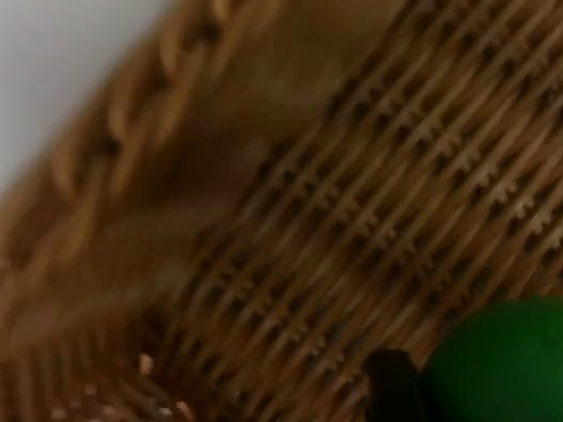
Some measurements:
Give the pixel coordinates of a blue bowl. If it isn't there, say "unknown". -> unknown
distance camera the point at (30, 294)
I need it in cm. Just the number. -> 9.9
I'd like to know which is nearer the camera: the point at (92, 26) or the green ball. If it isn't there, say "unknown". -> green ball
